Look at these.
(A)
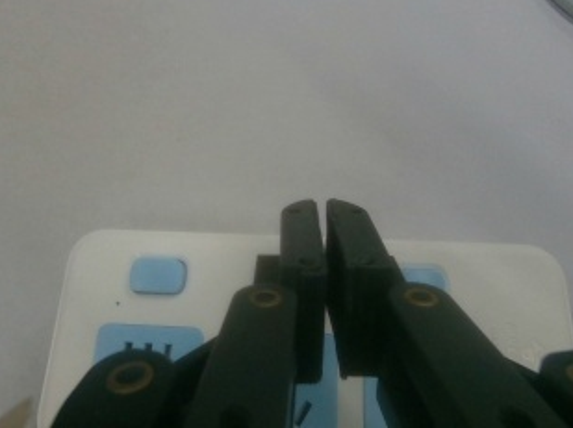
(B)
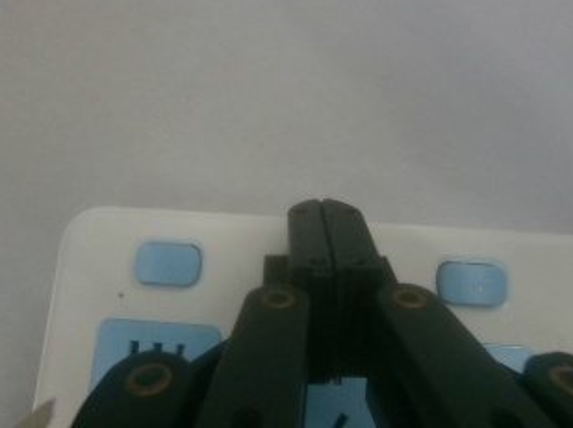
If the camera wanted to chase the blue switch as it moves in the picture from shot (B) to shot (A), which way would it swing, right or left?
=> Left.
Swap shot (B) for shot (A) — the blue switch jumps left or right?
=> Left.
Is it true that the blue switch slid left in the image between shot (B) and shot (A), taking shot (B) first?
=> Yes.
